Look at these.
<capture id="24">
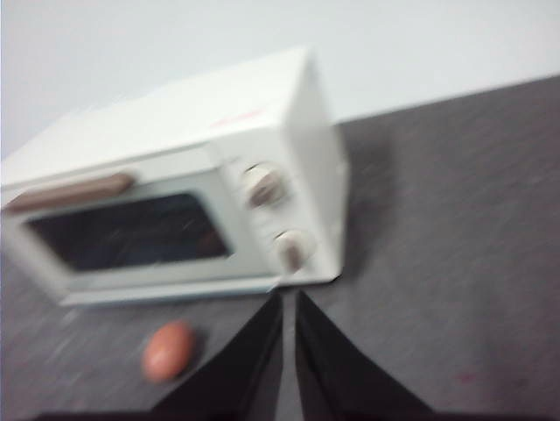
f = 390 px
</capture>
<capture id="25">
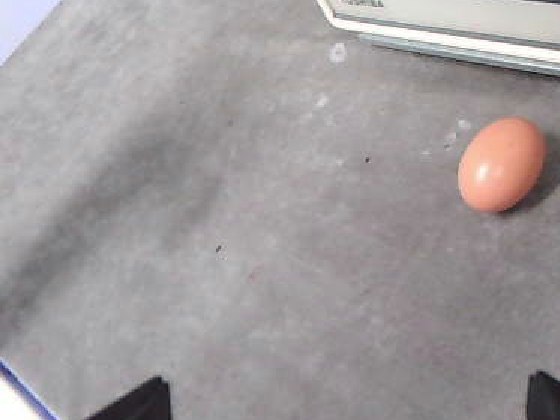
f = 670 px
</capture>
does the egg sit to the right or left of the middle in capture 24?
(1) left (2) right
1
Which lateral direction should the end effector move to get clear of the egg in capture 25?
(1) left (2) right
1
